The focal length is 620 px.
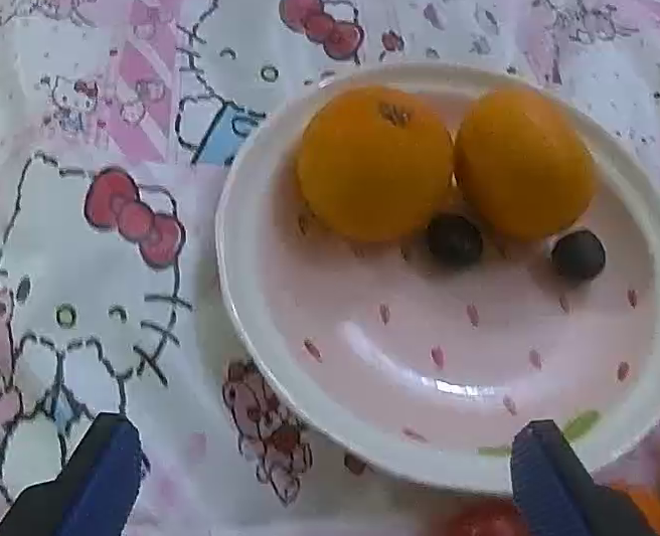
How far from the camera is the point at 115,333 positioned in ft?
0.683

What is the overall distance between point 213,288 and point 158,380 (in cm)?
4.2

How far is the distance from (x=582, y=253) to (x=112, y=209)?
19.1cm

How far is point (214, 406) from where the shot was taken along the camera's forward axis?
20.8 centimetres

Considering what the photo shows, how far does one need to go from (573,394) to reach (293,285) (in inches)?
4.63

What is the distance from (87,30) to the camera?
0.903ft

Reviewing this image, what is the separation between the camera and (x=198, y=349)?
0.215m

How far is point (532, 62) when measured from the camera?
0.308 meters

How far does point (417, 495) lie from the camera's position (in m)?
0.207

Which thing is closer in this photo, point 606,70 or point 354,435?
point 354,435

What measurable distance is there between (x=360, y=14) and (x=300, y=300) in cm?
17.1

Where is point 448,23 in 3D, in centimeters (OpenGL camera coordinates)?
(6.4, 13.2, -31.2)

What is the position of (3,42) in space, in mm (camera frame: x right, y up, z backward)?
(-161, 111, -262)

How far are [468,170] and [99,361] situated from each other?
6.17 inches

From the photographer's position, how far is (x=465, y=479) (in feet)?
0.611

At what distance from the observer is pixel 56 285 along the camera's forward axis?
0.207m

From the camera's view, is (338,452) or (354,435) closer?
(354,435)

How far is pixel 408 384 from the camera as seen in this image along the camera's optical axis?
22.7cm

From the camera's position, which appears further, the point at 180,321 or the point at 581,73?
the point at 581,73

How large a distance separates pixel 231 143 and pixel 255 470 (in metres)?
0.140

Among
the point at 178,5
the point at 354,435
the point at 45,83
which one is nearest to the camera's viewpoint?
the point at 354,435

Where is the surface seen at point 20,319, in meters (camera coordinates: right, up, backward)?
(-0.108, -0.018, -0.198)

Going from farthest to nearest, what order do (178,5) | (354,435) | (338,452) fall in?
(178,5) → (338,452) → (354,435)
